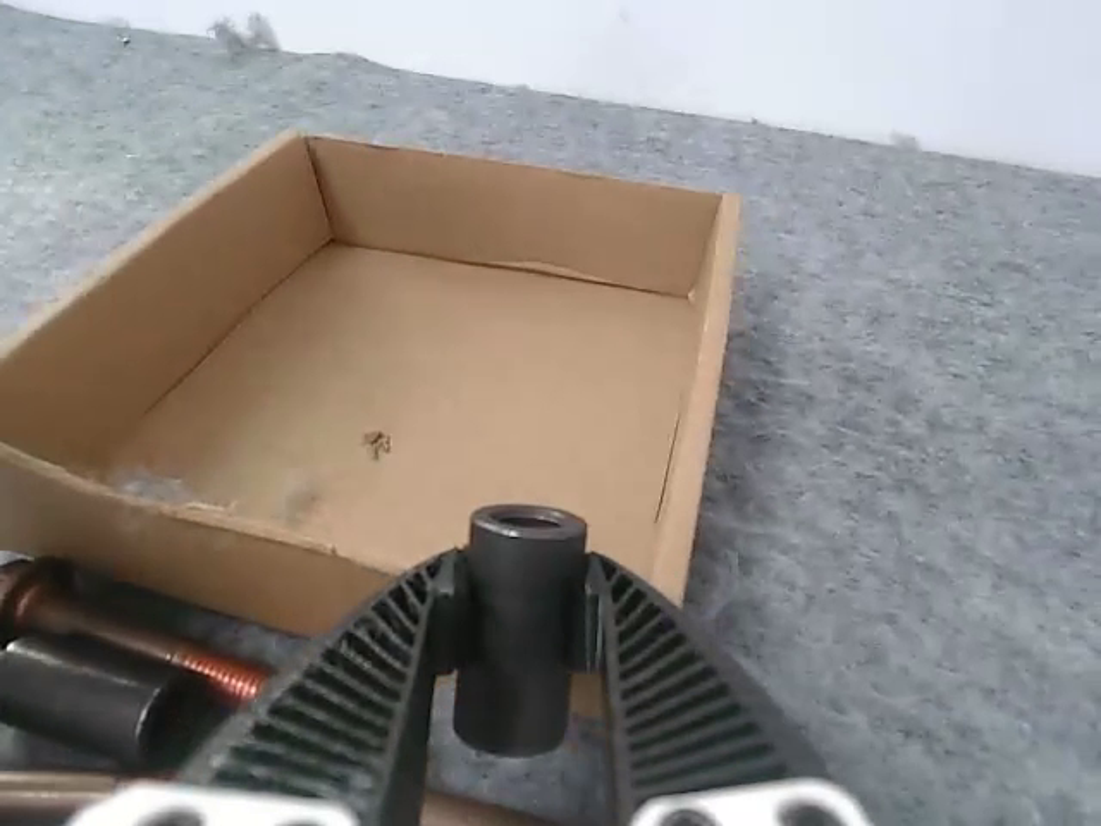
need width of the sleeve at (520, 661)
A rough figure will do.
16 mm
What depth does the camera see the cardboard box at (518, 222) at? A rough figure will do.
262 mm
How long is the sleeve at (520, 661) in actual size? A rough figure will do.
37 mm
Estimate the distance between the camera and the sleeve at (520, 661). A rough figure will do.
112 mm
